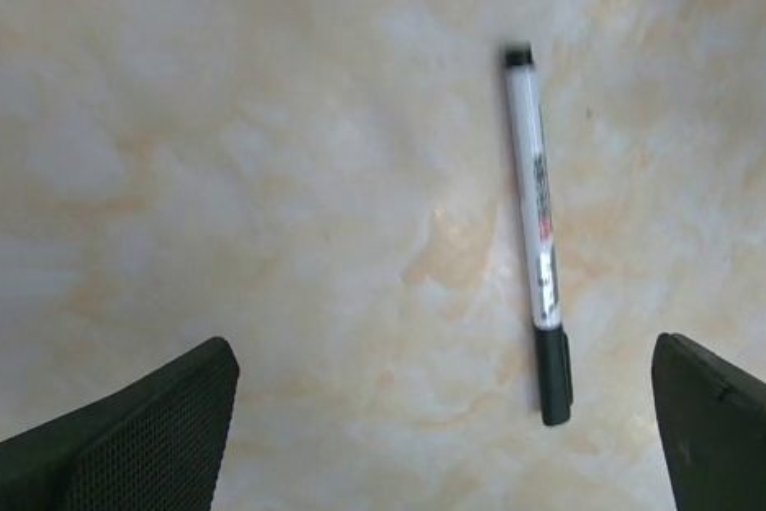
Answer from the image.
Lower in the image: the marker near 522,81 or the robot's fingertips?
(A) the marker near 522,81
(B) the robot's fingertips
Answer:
B
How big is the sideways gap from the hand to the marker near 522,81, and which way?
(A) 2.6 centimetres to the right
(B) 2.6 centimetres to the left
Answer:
A
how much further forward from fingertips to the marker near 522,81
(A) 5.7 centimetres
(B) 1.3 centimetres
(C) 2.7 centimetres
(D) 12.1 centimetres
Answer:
D
